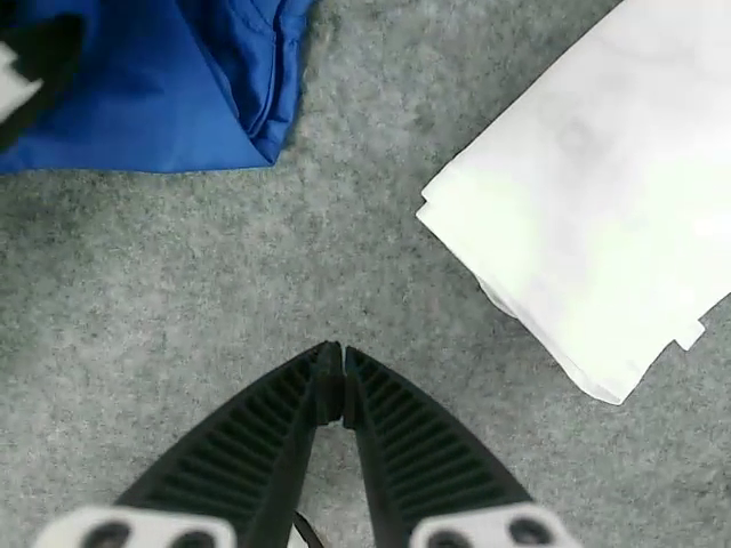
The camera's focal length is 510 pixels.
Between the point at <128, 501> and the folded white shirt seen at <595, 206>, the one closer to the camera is the point at <128, 501>.
